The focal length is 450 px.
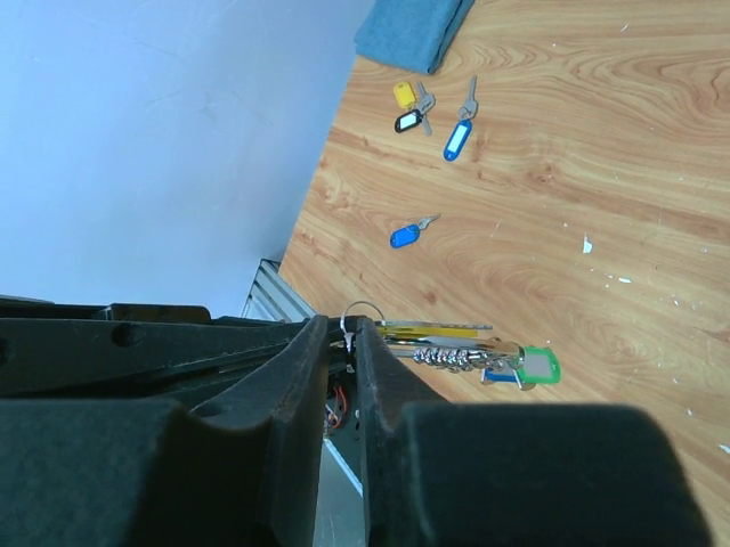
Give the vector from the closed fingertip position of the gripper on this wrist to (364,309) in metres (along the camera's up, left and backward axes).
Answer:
(-0.031, -0.010, -0.430)

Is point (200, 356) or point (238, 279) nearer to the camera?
point (200, 356)

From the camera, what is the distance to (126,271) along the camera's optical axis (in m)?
0.714

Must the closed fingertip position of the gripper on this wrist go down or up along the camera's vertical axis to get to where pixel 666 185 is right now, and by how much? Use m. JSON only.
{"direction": "up", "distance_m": 0.084}

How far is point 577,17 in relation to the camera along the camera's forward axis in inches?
16.29

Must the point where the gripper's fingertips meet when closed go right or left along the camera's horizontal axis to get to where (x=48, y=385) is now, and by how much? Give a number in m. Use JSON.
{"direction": "left", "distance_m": 0.081}

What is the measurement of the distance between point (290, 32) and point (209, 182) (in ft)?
0.889

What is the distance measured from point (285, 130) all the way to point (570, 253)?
535 millimetres

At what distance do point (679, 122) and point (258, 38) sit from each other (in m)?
0.579

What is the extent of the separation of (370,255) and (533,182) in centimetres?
23.7

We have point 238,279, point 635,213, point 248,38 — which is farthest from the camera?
point 238,279

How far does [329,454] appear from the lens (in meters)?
0.582

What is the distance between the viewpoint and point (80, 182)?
2.074ft

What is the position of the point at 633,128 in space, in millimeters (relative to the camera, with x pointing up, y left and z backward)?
(116, -221, -357)

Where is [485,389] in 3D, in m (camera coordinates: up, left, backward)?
(-0.113, -0.117, -0.420)

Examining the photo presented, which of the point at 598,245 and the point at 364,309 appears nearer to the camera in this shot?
the point at 598,245

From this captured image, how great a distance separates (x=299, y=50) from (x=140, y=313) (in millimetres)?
653

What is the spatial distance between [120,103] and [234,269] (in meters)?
0.322

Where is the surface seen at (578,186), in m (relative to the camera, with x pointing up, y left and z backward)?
(0.073, -0.189, -0.384)

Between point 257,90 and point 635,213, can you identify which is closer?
point 635,213

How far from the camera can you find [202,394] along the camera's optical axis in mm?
142

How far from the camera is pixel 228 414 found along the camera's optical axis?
71 mm

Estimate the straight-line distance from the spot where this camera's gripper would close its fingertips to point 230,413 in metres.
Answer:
0.078

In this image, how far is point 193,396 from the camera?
14.1 centimetres

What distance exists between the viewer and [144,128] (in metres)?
0.646

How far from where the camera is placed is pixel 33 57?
55.2 centimetres

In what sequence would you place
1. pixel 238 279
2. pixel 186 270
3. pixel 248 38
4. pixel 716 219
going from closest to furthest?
pixel 716 219 → pixel 248 38 → pixel 186 270 → pixel 238 279
